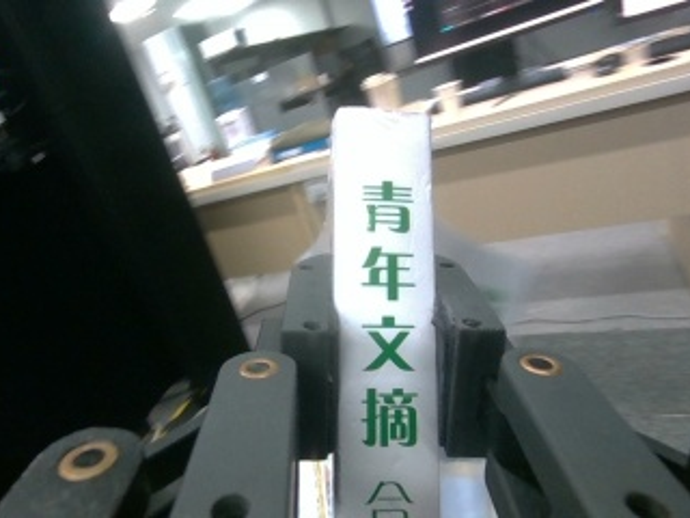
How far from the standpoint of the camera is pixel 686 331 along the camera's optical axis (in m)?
1.420

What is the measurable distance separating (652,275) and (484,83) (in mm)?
921

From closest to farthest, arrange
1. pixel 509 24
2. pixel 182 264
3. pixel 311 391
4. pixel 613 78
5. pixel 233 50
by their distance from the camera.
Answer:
pixel 311 391 < pixel 613 78 < pixel 182 264 < pixel 509 24 < pixel 233 50

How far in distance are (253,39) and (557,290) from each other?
3587 mm

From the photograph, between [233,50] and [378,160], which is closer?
[378,160]

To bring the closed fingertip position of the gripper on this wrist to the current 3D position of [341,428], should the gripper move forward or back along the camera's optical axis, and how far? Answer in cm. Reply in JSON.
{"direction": "back", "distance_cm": 2.6}

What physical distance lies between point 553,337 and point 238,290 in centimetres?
169.2

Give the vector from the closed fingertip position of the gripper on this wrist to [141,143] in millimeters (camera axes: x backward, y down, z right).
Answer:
(-1189, -332, -580)

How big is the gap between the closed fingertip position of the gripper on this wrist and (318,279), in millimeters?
19

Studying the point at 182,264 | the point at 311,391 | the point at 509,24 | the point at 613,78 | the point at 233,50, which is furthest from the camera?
the point at 233,50

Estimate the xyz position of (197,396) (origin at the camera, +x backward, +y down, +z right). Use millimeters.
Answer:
(-1684, 498, -537)

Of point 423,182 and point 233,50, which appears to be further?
point 233,50

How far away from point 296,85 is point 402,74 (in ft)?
9.399

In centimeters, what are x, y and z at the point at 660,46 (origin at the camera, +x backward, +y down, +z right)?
(-136.0, -60.6, 90.0)

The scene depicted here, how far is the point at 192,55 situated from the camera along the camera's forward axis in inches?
172.66

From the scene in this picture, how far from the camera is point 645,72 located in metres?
1.229

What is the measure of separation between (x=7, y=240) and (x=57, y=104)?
1.296 feet

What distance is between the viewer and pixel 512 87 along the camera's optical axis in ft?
5.186

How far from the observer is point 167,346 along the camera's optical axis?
65.98 inches

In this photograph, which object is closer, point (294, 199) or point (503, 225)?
point (503, 225)

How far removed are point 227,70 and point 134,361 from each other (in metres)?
3.689

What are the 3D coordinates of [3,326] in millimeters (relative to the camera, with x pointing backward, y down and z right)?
(-1201, 180, -903)

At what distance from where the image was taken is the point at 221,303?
1507 millimetres

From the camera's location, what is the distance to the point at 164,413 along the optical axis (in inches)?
65.77

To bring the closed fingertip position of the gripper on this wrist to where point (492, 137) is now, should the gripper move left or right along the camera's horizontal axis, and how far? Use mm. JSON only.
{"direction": "right", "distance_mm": 425}

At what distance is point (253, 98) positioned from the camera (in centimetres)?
461.8

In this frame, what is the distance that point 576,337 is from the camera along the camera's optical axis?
5.058 feet
